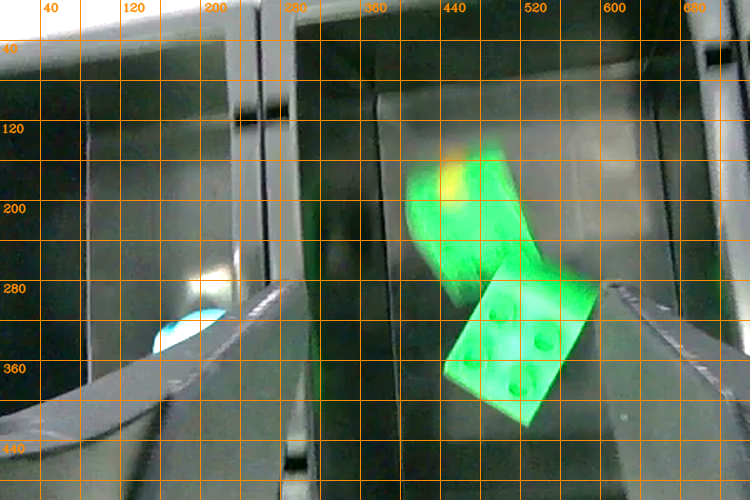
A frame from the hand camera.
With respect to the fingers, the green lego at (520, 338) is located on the right.
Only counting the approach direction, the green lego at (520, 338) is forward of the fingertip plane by 30 mm.
